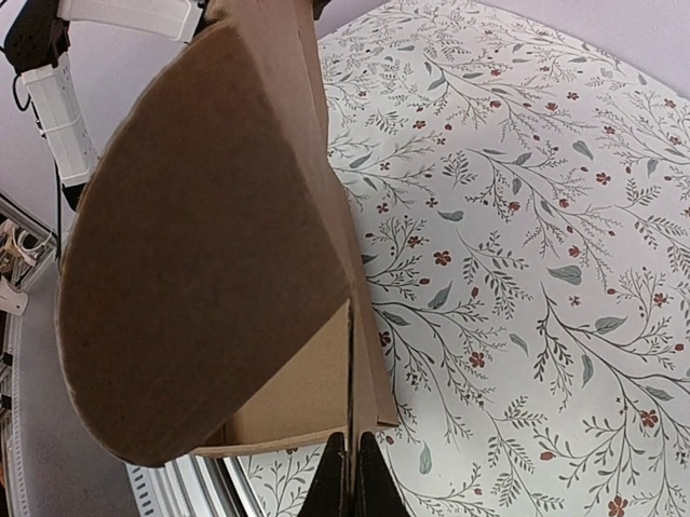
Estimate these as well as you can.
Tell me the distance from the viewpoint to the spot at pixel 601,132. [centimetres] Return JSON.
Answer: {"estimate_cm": 34.3}
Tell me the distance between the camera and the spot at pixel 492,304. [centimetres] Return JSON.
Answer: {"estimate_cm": 30.7}
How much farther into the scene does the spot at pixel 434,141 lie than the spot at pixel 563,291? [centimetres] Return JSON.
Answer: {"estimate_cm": 13.6}
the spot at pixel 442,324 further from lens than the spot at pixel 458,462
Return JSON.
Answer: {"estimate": true}
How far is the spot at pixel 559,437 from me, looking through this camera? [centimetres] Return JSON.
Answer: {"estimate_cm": 23.2}
